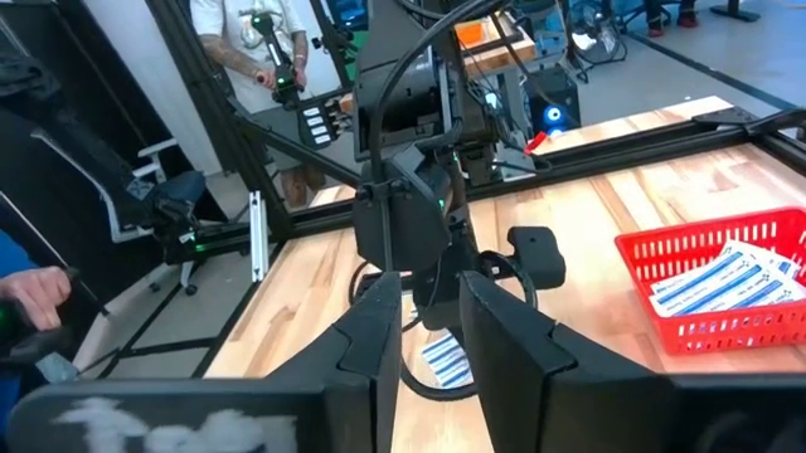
**Which way should the camera pan to push the red basket @ (661, 252) further from the centre of the view, right or left?**
Left

**If this photo were printed across a two-page spread, which page would the red basket @ (661, 252) be on, left or right?**
Right

